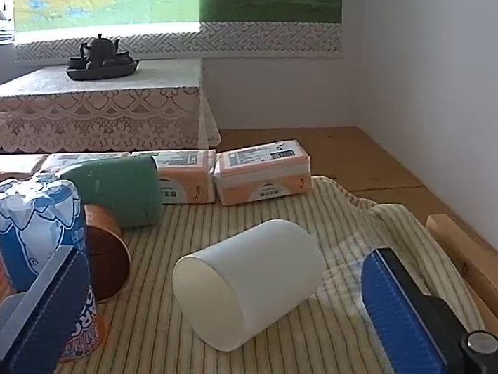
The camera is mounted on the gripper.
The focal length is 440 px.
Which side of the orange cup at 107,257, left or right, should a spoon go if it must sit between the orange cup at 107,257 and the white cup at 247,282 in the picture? right
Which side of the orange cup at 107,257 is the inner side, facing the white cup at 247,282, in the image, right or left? right
